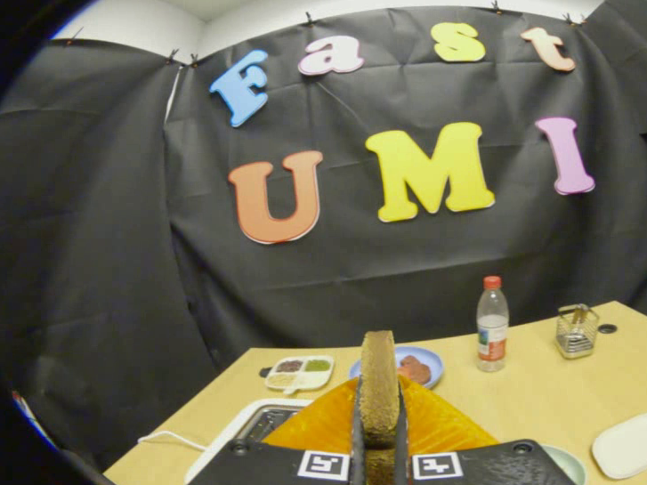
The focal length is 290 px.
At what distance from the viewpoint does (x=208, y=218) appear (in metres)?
0.93

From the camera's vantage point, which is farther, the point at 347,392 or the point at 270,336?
the point at 270,336

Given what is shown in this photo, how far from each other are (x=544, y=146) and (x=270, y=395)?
3.689ft

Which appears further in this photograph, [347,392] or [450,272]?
[450,272]

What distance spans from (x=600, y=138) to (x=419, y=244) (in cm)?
82.3

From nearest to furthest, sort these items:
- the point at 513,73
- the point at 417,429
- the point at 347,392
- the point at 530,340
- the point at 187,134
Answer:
the point at 417,429
the point at 347,392
the point at 530,340
the point at 513,73
the point at 187,134

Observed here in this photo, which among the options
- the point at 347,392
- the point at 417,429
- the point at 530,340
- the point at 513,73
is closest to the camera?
the point at 417,429

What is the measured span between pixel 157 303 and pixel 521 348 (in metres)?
1.03

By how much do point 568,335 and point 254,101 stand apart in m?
1.23

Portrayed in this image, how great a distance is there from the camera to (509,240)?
734 mm

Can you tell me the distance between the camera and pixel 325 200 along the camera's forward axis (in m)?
0.87

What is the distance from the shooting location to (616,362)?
279mm

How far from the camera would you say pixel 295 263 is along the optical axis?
35.06 inches

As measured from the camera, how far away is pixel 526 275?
0.72m

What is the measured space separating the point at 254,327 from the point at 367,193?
0.63 m

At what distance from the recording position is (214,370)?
2.895 ft

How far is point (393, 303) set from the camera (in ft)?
2.72

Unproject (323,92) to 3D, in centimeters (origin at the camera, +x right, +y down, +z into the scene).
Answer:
(-3.2, -58.4, 85.3)

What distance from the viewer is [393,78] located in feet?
2.58

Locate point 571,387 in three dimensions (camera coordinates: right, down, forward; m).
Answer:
(0.418, 0.304, 0.294)

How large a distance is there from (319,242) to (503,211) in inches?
22.66

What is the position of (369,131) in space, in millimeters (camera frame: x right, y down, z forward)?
(128, -399, 827)

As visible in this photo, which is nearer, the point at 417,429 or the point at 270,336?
the point at 417,429
